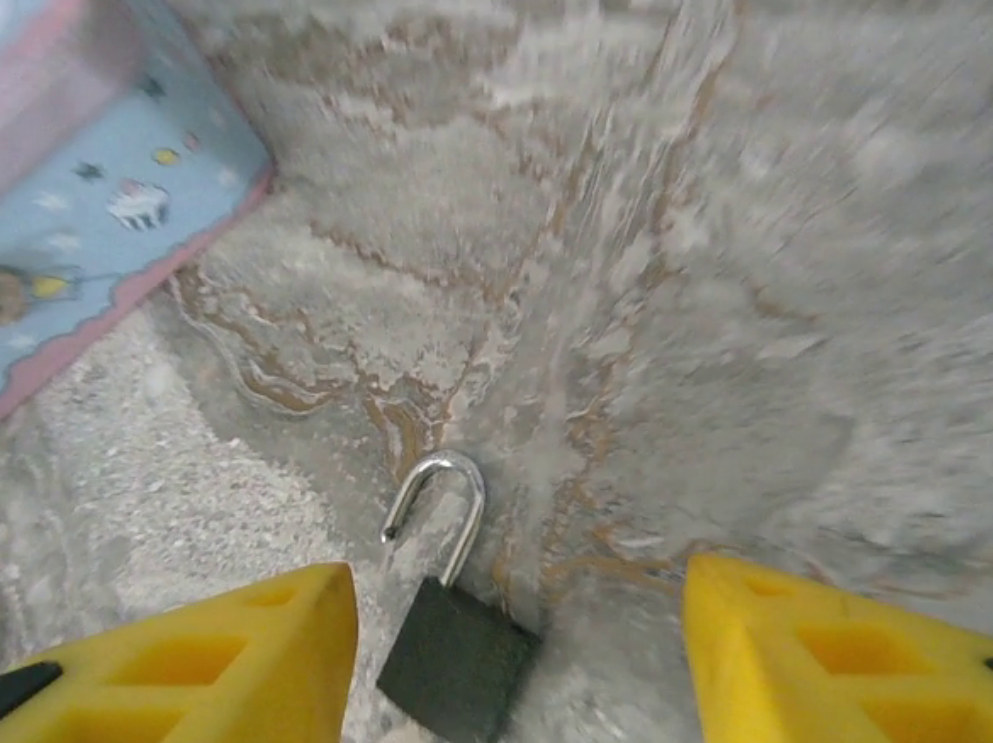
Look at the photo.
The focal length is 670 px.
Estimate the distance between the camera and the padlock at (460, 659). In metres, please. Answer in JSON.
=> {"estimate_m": 0.152}
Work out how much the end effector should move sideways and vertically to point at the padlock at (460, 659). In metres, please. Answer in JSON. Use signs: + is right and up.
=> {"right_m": -0.013, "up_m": -0.059}
